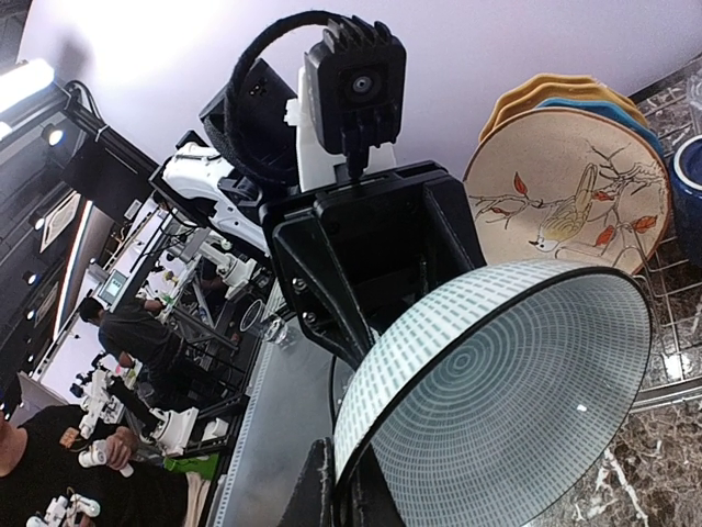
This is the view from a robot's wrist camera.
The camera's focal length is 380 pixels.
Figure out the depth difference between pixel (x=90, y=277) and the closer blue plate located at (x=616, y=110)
2.694m
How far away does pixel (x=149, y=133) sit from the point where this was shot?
0.645m
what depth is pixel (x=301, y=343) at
0.804m
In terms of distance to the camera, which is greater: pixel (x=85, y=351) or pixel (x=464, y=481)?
pixel (x=85, y=351)
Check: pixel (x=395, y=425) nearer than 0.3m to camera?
yep
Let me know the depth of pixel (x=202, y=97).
0.579m
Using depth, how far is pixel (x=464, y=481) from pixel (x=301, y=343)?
0.703m
